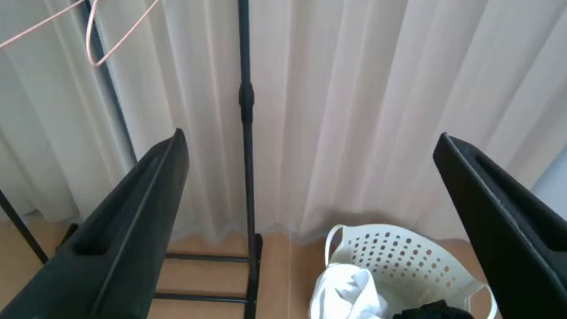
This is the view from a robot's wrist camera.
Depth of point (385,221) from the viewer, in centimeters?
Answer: 142.1 cm
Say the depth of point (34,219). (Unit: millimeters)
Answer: 1466 mm
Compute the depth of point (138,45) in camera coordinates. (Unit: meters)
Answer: 0.899 m
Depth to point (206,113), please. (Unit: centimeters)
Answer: 105.1 cm
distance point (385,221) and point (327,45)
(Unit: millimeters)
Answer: 841 mm
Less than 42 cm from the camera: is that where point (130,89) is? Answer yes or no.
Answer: no
